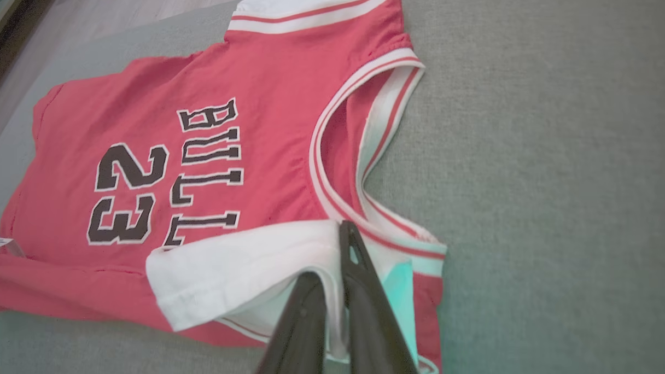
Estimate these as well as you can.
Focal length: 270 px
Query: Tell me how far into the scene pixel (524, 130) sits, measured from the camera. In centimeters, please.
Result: Approximately 16 centimeters.
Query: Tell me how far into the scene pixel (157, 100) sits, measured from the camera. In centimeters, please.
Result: Approximately 25 centimeters.
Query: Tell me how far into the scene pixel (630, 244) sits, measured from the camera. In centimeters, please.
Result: Approximately 13 centimeters.
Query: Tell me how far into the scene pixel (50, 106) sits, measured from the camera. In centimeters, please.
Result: Approximately 30 centimeters.
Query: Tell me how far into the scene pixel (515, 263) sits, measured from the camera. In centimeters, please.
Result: Approximately 14 centimeters.
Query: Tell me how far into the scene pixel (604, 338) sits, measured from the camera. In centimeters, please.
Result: Approximately 12 centimeters.
